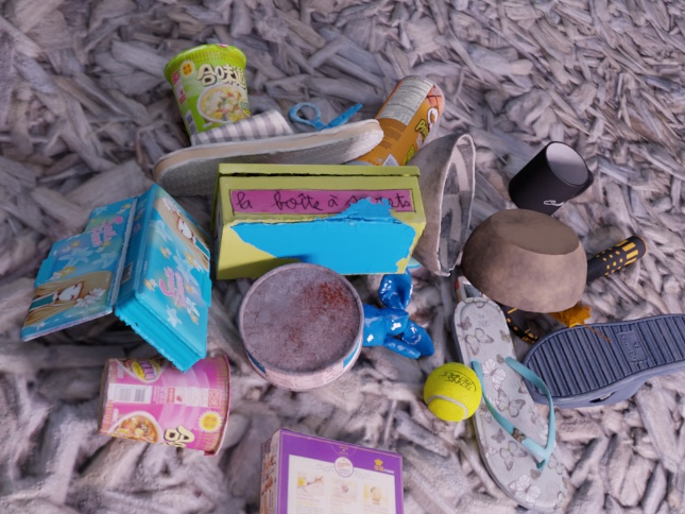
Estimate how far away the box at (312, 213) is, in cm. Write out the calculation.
Edge pixels: (215, 222), (425, 221)
Actual span ≈ 22.9 cm
Apparent span = √((425 - 215)² + (222 - 221)²) = 210 px
Focal length ≈ 970 px
Depth = focal length · actual span / apparent span = 970 · 22.9 / 210 = 105.8 cm
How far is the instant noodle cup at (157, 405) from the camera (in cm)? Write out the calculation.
Edge pixels: (103, 404), (229, 404)
Actual span ≈ 11.8 cm
Apparent span = 229 - 103 = 126 px
Depth = focal length · actual span / apparent span = 970 · 11.8 / 126 = 90.8 cm
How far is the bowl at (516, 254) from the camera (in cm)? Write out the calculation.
Edge pixels: (461, 260), (586, 260)
Actual span ≈ 16.0 cm
Apparent span = 586 - 461 = 125 px
Depth = focal length · actual span / apparent span = 970 · 16.0 / 125 = 124.2 cm
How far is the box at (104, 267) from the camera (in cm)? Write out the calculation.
Edge pixels: (35, 279), (211, 279)
Actual span ≈ 17.0 cm
Apparent span = 211 - 35 = 176 px
Depth = focal length · actual span / apparent span = 970 · 17.0 / 176 = 93.7 cm
